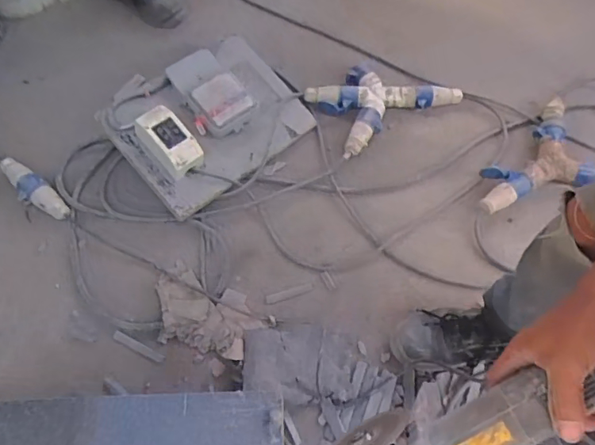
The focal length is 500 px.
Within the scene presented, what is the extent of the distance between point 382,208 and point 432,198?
116mm

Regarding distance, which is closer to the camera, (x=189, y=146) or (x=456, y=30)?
(x=189, y=146)

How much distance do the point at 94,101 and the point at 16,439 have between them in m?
0.883

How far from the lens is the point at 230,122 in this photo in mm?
1073

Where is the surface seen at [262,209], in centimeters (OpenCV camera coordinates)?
(-7.5, -2.8, 107.9)

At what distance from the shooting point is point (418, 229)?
1.074 metres

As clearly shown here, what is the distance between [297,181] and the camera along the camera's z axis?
1.108 metres

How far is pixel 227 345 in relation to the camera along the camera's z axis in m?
0.952

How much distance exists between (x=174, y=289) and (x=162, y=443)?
0.372m

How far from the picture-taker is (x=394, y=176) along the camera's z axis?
1122 millimetres

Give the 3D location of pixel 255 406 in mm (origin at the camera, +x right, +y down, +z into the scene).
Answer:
(-60, 259, 699)

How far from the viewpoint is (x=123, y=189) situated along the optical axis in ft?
3.568

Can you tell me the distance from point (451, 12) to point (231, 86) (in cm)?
75.8

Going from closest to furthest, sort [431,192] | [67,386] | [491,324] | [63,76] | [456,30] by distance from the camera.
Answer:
[491,324]
[67,386]
[431,192]
[63,76]
[456,30]

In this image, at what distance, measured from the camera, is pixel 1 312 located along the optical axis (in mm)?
963

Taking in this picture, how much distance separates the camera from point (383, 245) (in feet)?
3.471

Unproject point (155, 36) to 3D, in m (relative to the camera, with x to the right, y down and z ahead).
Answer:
(-0.369, -0.484, 1.296)

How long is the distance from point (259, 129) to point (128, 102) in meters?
0.285

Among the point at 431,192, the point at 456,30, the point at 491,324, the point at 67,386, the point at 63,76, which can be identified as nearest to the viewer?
the point at 491,324

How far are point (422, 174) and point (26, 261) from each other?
0.865 metres

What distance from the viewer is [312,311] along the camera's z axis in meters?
1.000

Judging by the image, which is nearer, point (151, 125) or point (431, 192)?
point (151, 125)
